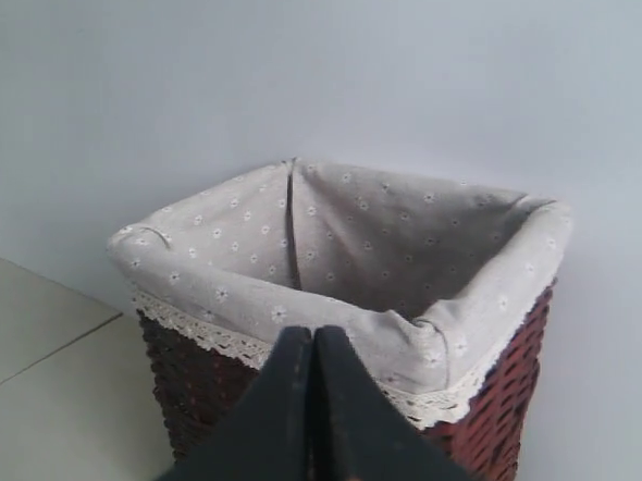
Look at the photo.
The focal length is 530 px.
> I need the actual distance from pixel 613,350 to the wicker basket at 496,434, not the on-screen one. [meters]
approx. 0.162 m
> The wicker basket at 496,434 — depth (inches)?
approx. 15.4 in
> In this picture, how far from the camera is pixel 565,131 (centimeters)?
approx. 43.8 cm
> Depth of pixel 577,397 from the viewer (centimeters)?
approx. 52.1 cm
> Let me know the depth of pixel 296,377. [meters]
approx. 0.093 m
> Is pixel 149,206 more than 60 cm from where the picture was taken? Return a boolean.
true
